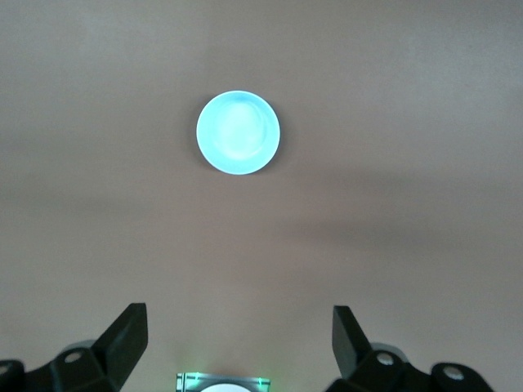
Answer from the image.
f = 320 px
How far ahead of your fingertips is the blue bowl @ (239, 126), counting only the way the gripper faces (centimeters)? 35.2
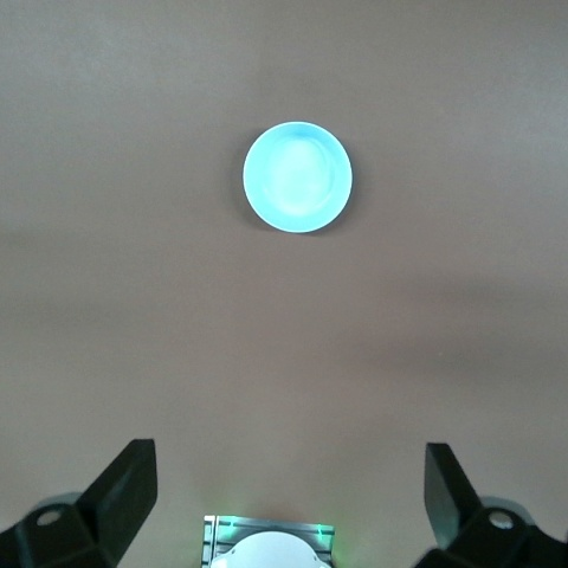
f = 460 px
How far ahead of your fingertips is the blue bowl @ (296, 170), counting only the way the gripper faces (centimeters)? 40.2
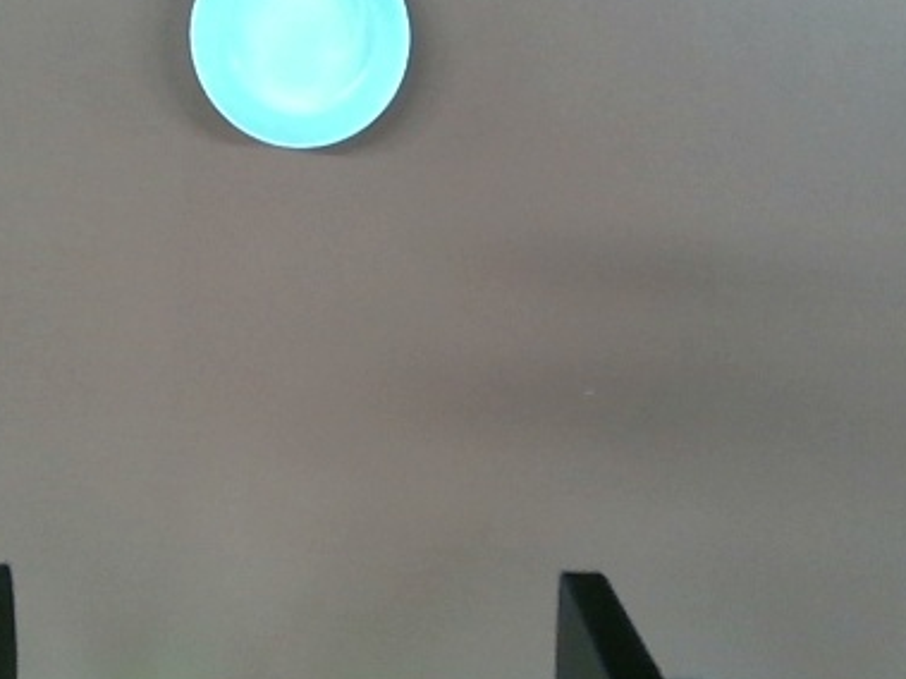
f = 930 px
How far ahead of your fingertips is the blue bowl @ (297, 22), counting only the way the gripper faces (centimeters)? 40.2
